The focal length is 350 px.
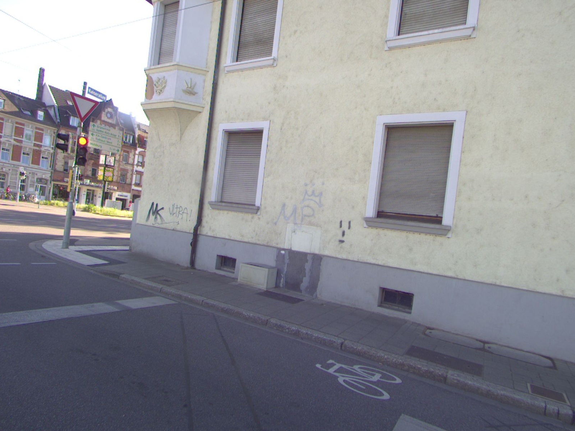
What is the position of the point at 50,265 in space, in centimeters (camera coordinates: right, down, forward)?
(-524, 106, 769)

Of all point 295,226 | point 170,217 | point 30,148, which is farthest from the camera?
point 30,148

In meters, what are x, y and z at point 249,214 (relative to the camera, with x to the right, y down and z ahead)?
(-0.89, -0.01, 8.28)

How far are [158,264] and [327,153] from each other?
5.05 meters

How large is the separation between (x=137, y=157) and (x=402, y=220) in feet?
223

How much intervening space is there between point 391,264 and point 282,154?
3265mm

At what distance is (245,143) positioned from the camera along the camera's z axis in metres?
8.71

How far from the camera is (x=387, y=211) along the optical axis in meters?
6.85

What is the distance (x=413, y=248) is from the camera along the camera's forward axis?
6.40 metres

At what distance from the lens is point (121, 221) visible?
28018 mm

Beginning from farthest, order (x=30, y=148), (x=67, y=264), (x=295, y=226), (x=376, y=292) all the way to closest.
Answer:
(x=30, y=148) → (x=67, y=264) → (x=295, y=226) → (x=376, y=292)

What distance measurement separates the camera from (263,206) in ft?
26.5

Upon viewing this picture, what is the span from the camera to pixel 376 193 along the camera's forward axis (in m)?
6.83

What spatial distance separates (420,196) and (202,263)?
529 centimetres

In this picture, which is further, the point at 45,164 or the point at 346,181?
the point at 45,164

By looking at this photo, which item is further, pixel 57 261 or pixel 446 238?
pixel 57 261

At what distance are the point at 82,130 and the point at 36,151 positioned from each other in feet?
25.4

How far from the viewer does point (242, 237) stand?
836cm

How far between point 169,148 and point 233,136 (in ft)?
6.90

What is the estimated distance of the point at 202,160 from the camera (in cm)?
919

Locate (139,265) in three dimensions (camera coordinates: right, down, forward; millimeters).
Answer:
(-3661, 1193, 8649)

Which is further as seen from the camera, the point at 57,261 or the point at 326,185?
the point at 57,261

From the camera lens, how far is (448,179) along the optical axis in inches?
246
